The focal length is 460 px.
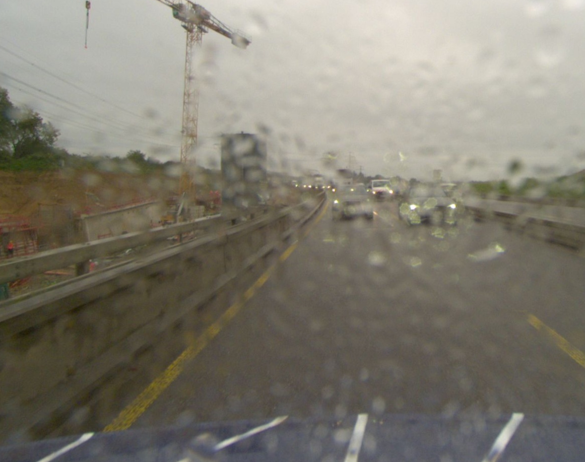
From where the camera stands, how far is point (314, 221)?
19.3 metres

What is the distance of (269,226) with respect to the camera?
35.1 ft

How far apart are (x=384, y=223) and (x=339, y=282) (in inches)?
407

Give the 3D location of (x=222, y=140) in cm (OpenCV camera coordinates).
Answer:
(-180, -252, 1292)

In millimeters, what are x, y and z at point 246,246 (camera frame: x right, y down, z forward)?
(-740, 263, 8704)

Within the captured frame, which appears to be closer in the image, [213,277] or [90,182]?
[213,277]

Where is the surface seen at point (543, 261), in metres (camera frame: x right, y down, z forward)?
(4.99, 0.64, 8.48)

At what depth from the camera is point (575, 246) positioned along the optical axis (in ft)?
30.1

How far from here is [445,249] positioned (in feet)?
35.1

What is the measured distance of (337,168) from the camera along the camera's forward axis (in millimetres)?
50775

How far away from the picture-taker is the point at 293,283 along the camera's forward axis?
26.2 feet

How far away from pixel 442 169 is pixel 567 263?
59268 mm

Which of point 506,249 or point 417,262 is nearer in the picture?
point 417,262

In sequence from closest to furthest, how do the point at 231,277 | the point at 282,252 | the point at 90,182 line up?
the point at 231,277, the point at 282,252, the point at 90,182

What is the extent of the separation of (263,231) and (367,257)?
2.35 meters

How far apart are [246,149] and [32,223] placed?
163 feet

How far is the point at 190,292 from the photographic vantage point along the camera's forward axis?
19.3 ft

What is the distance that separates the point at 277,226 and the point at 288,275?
11.7 feet

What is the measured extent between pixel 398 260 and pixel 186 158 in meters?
65.9

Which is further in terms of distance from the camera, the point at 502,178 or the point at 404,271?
the point at 502,178

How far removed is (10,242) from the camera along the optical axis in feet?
171

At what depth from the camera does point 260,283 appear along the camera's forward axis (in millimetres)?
8044

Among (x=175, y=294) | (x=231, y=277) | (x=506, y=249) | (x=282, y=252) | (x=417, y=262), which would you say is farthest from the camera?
(x=282, y=252)
